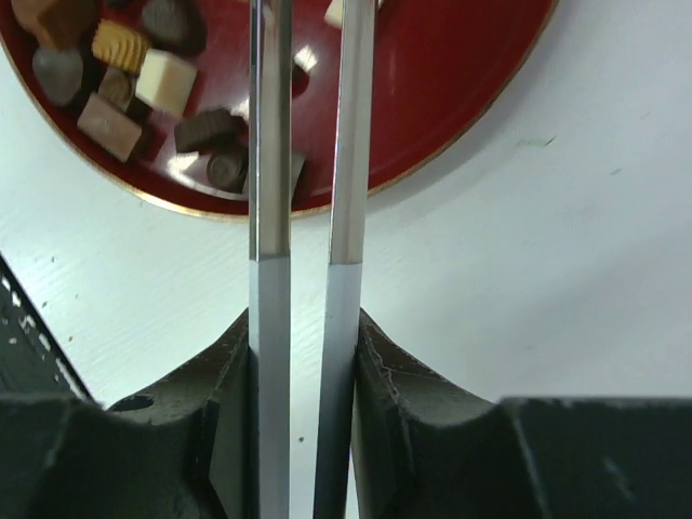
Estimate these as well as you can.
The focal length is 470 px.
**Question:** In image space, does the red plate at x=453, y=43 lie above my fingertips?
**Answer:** yep

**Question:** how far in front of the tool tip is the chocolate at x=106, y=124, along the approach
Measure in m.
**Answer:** 0.14

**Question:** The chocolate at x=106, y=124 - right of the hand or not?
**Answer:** nope

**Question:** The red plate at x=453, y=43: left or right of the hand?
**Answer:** right

